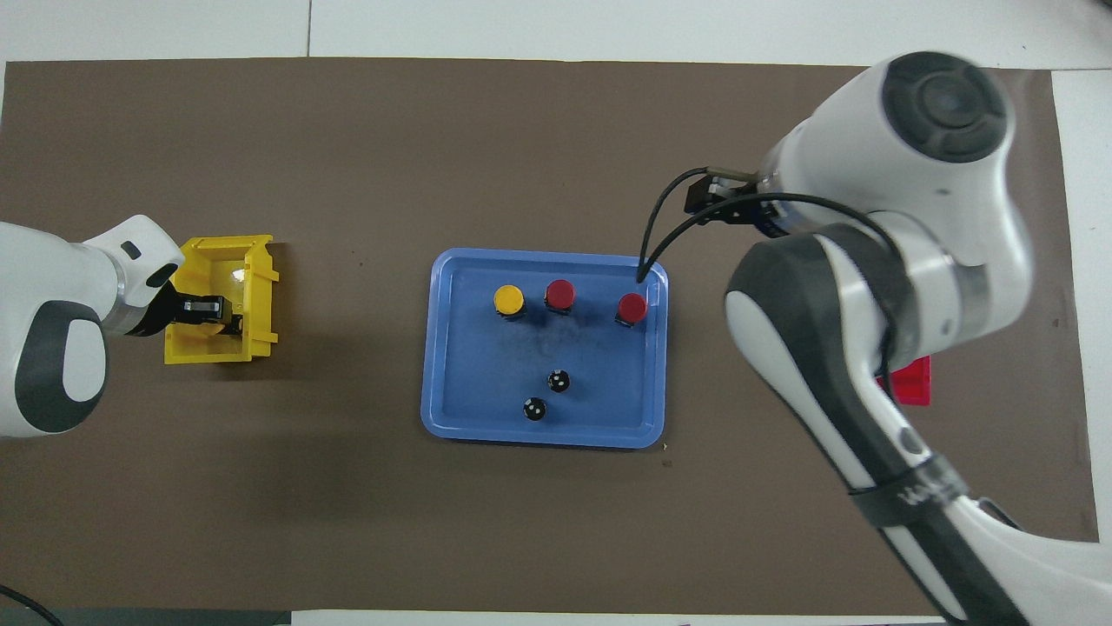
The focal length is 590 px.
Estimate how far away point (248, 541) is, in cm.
81.3
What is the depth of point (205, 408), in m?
0.842
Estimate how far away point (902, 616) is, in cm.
80.2
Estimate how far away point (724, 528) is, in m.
0.817
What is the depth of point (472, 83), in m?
0.891
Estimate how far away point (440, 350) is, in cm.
83.9
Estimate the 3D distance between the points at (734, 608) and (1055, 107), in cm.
72.4
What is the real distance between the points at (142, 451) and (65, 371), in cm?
42.2
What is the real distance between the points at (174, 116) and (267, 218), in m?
0.214
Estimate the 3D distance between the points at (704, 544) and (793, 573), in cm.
12.6
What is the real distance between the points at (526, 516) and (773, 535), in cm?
34.2
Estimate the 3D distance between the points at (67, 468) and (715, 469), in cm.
91.4
